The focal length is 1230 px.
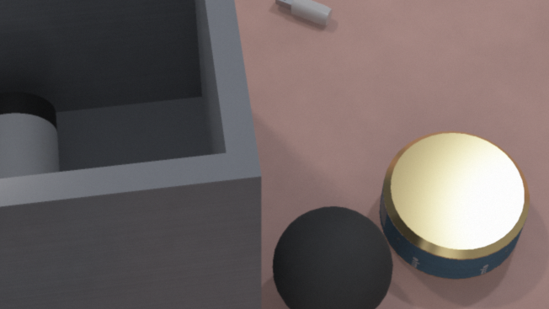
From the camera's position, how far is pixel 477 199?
70.4 centimetres

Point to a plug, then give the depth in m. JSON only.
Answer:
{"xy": [305, 7], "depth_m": 0.803}

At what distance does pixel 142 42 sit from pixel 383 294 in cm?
20.3

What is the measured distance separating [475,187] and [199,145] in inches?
6.74

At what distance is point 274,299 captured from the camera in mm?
709

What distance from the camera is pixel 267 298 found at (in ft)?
2.326

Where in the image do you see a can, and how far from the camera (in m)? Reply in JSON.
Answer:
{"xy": [453, 205], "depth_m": 0.702}

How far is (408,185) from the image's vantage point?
70.8cm

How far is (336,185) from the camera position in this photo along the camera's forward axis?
748 mm

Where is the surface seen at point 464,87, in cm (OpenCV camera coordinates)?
(12.2, -4.3, 78.6)

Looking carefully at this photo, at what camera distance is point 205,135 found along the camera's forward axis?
0.762 meters

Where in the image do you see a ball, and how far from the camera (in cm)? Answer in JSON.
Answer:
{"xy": [333, 266], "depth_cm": 65.0}

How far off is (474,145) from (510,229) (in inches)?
2.29

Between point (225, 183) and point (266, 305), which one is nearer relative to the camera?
point (225, 183)

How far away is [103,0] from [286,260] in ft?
0.576

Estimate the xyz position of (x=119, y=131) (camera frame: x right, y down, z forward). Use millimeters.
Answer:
(-96, -14, 763)

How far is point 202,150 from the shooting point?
75.7 cm

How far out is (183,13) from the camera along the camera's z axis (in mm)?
703

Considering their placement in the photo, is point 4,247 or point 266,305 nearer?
point 4,247
